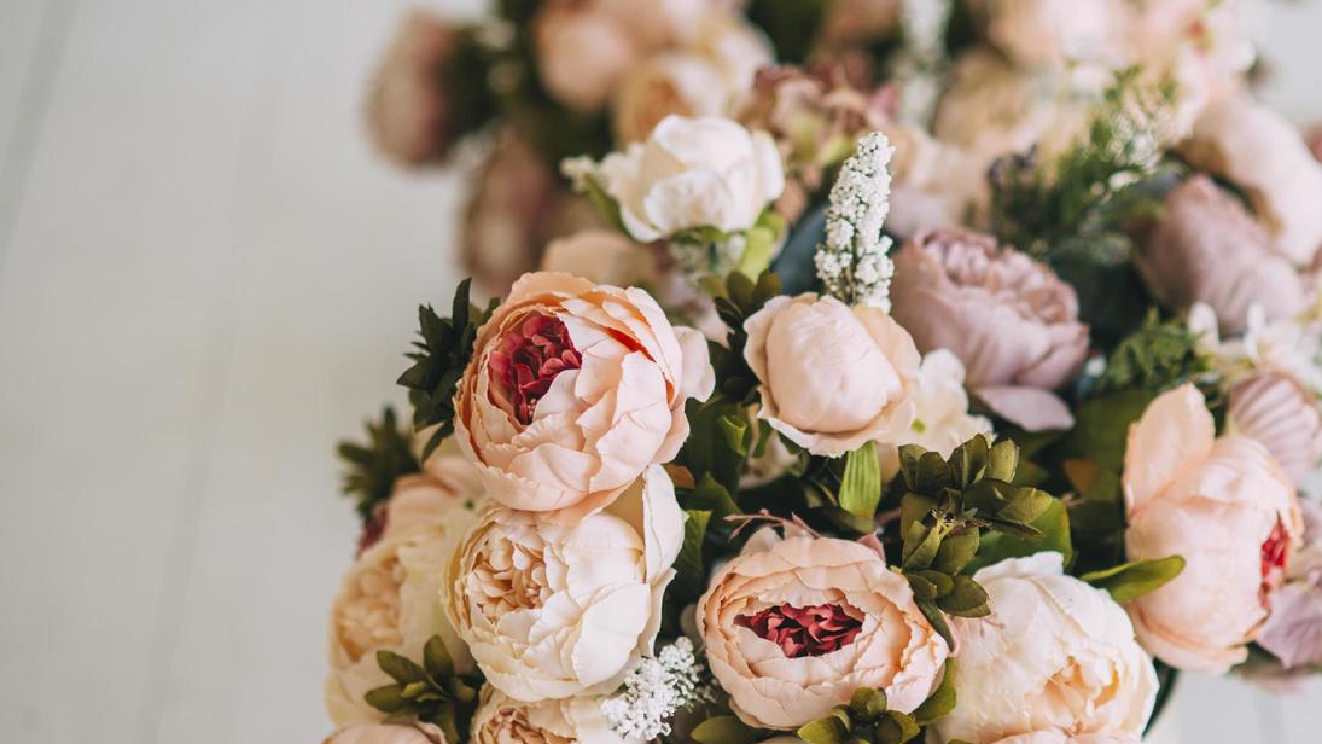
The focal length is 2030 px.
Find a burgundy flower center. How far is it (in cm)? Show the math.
Location: (805, 627)
Edges: (739, 623), (860, 631)
Size in the image = sqrt((860 - 739)^2 + (631 - 623)^2) = 121 px
Actual size ≈ 2.7 cm
Distance from the camera = focal length * actual size / size in the image = 2030 * 2.7 / 121 = 45.3 cm
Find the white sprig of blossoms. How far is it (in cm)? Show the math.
Location: (858, 228)
Edges: (851, 303), (869, 133)
Size in the image = sqrt((869 - 851)^2 + (303 - 133)^2) = 171 px
Actual size ≈ 4.1 cm
Distance from the camera = focal length * actual size / size in the image = 2030 * 4.1 / 171 = 48.7 cm
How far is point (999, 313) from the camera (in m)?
0.52
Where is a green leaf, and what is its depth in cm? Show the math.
Location: (1136, 577)
Edges: (1087, 581), (1186, 565)
Size in the image = sqrt((1186 - 1087)^2 + (581 - 565)^2) = 100 px
Actual size ≈ 2.4 cm
Distance from the camera = focal length * actual size / size in the image = 2030 * 2.4 / 100 = 48.7 cm
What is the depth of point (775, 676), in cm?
45.1
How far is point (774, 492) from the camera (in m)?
0.51
